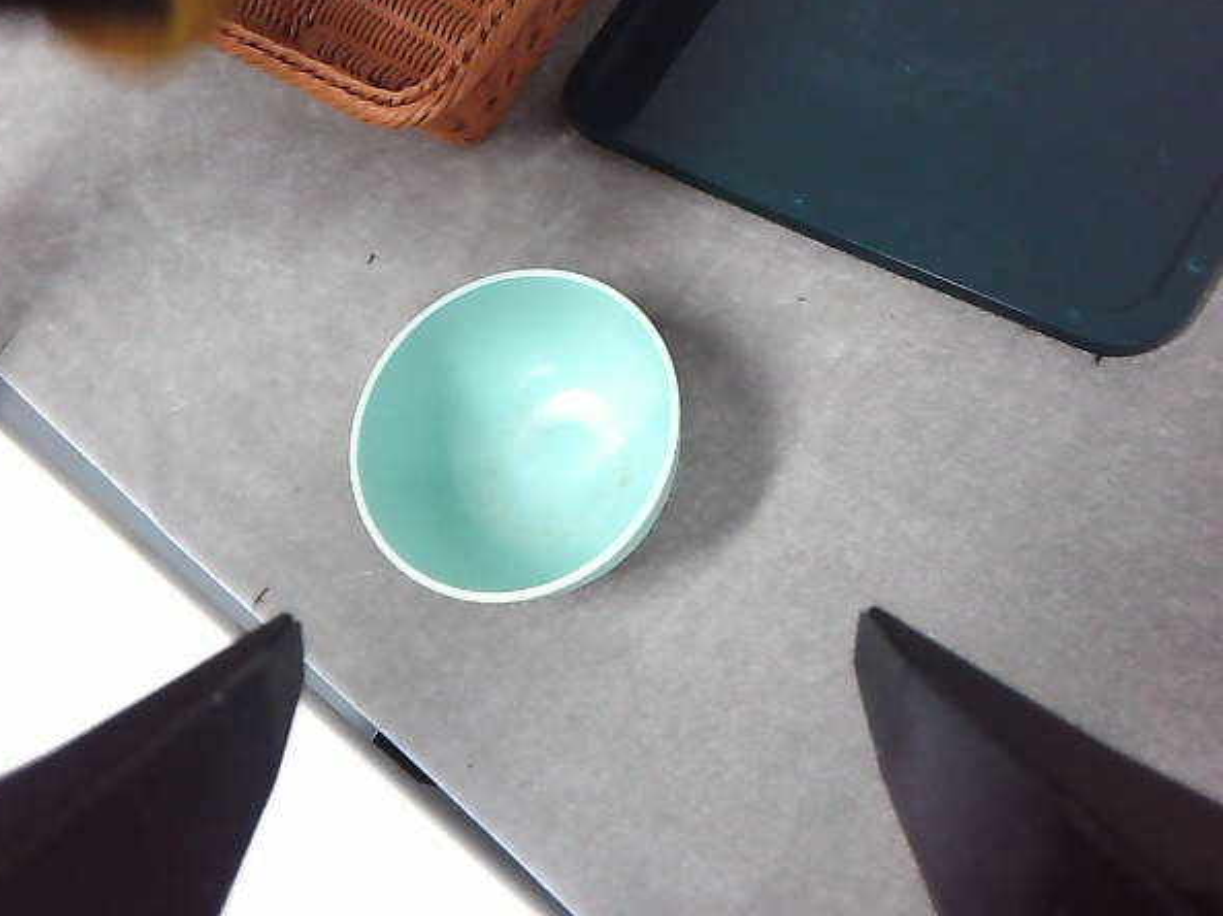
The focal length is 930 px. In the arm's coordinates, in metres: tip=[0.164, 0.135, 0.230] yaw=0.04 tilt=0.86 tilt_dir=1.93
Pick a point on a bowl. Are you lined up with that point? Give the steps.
Bowl: at (518, 419)
Going straight down, the gripper lands at: (796, 768)
Gap right in the picture ≈ -0.096 m
Gap up in the picture ≈ 0.132 m
Picture right, in the arm's axes = (cos(yaw), sin(yaw)) = (cos(0.04), sin(0.04)) = (0.999, 0.040)
Picture up, in the arm's axes = (-sin(yaw), cos(yaw)) = (-0.040, 0.999)
Move = gap right × picture right + gap up × picture up = -0.096 × (0.999, 0.040) + 0.132 × (-0.040, 0.999) = (-0.101, 0.128) m
Target = tip + move = (0.164, 0.135) + (-0.101, 0.128) = (0.063, 0.263) m
Distance to move = √((-0.101)² + 0.128²) = 0.163 m
Lined up (within 0.02 m)? 0.163 ≥ 0.02, so no
